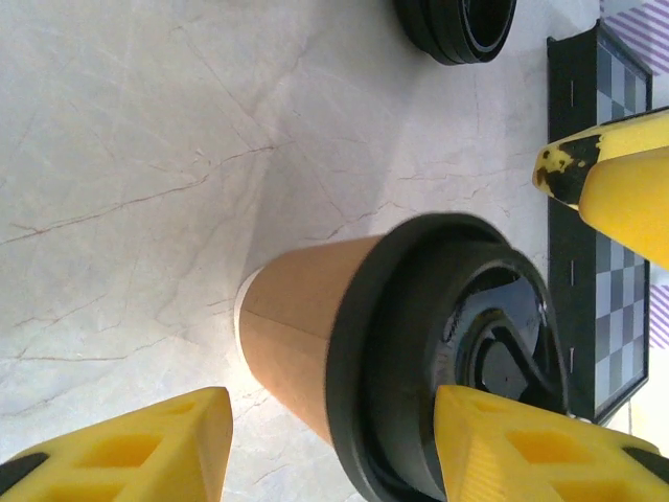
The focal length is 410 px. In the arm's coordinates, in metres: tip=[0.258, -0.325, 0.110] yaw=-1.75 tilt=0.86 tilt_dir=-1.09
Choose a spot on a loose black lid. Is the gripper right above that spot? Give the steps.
Loose black lid: at (457, 23)
Going straight down, the gripper lands at: (174, 348)
Error right in the picture ≈ 0.127 m
Error up in the picture ≈ 0.158 m
Picture right, in the arm's axes = (cos(yaw), sin(yaw)) = (cos(-1.75), sin(-1.75)) = (-0.178, -0.984)
Picture up, in the arm's axes = (-sin(yaw), cos(yaw)) = (0.984, -0.178)
Move = error right · picture right + error up · picture up = 0.127 · (-0.178, -0.984) + 0.158 · (0.984, -0.178) = (0.133, -0.153) m
Target = tip + move = (0.258, -0.325) + (0.133, -0.153) = (0.391, -0.478) m
Distance to move = √(0.133² + (-0.153)²) = 0.203 m
Lined up (within 0.02 m)? 0.203 ≥ 0.02, so no
